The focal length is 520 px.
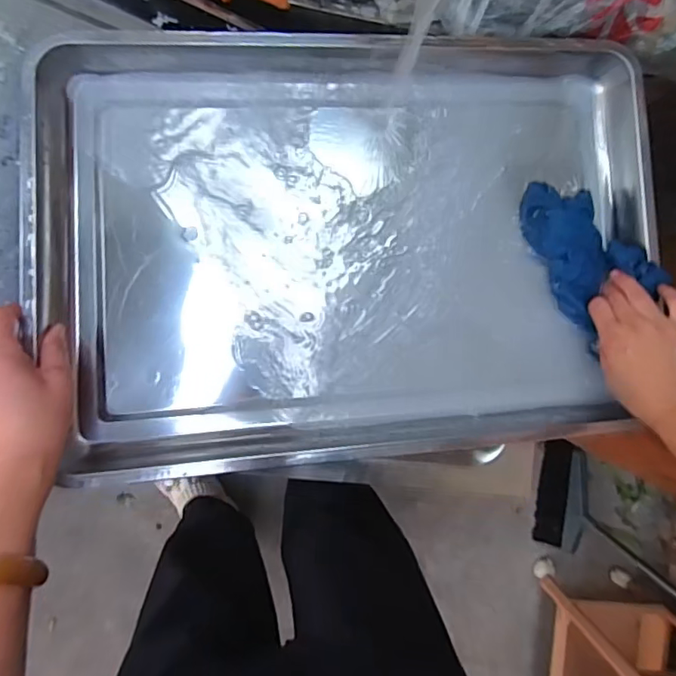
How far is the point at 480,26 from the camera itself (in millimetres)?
483

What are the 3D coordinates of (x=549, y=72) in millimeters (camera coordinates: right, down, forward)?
(221, -278, 508)

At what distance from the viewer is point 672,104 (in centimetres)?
83.3

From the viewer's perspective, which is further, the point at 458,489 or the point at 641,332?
the point at 458,489

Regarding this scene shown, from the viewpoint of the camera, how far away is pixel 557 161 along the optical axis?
0.529 metres

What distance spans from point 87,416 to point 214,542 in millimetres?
641

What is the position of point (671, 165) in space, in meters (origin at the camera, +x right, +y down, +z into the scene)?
(0.845, -0.438, 1.256)

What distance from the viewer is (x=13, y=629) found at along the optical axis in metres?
0.347

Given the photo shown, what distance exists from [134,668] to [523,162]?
0.724 meters

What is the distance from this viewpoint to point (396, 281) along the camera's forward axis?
0.521 meters

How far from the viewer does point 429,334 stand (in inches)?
20.73

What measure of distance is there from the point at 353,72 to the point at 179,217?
225 mm

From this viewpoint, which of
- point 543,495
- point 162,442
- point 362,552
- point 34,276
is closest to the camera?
point 34,276

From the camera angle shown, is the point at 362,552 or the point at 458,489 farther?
the point at 458,489

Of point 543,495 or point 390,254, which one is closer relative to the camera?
point 390,254

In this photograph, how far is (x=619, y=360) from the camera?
0.474 m

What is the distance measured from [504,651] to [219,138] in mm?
1358

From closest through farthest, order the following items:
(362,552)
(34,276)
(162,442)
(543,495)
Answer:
1. (34,276)
2. (162,442)
3. (362,552)
4. (543,495)

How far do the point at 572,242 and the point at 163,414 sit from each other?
43.3cm

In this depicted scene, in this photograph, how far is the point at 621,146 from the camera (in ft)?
1.708

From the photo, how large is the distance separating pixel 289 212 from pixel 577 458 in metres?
0.997

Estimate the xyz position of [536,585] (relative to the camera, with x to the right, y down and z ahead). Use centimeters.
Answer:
(48.0, 58.6, 132.3)

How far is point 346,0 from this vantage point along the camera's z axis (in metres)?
0.495
